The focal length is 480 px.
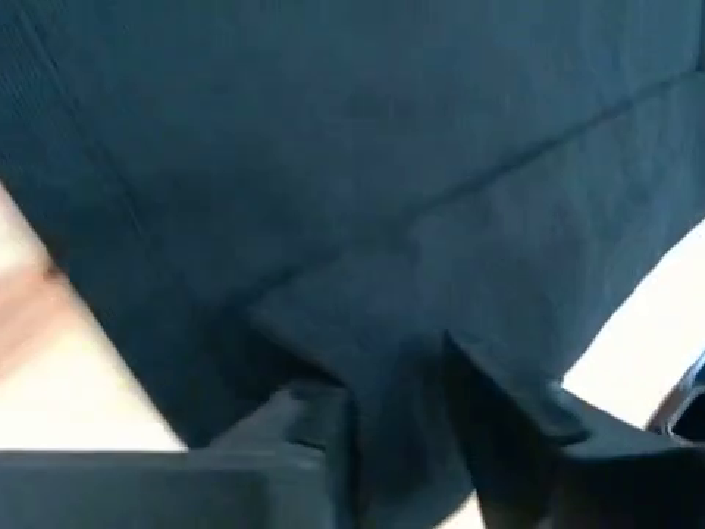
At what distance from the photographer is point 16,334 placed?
0.079m

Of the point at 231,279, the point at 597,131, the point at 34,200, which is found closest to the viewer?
the point at 34,200

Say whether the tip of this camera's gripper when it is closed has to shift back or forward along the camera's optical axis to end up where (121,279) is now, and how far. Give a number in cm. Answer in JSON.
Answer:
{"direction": "back", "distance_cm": 2.5}

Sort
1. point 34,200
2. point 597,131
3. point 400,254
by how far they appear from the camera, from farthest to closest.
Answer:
1. point 597,131
2. point 400,254
3. point 34,200

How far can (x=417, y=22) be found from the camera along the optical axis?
115 millimetres

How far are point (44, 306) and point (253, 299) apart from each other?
0.037m

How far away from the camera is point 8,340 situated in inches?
3.10

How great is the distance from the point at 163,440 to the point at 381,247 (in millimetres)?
65

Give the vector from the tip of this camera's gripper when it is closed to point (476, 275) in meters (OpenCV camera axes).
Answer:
(0.025, -0.017, 0.028)

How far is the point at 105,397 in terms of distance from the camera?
0.090m

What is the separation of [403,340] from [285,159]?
0.053 metres

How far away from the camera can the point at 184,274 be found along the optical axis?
9.0cm

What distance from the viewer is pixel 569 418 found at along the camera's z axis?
0.205 feet

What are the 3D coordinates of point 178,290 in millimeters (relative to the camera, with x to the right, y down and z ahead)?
(-33, 5, 90)

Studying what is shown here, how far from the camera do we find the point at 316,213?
10.6 centimetres

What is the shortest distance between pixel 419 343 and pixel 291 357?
0.117ft

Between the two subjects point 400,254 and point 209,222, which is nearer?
point 209,222

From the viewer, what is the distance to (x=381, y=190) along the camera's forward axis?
11.6 centimetres

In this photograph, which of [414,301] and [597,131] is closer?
[414,301]

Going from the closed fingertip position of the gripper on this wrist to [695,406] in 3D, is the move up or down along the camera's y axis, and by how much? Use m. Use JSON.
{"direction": "down", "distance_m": 0.059}

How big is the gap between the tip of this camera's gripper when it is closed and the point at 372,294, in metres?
0.016

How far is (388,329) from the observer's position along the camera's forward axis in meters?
0.118

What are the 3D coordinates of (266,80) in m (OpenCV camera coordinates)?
(-0.017, -0.036, 0.093)

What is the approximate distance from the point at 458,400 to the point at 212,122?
71 mm

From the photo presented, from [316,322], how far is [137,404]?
0.040 meters

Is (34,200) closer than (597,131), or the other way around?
(34,200)

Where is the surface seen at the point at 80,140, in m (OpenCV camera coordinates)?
(-0.044, -0.020, 0.076)
